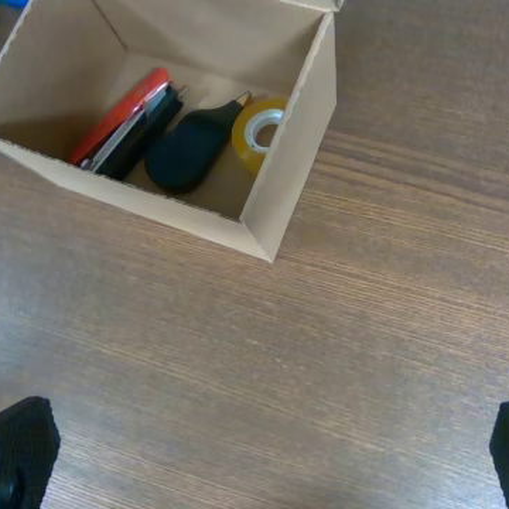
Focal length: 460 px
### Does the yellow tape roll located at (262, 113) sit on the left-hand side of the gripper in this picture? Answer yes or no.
yes

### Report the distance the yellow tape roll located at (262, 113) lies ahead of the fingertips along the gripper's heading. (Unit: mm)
281 mm

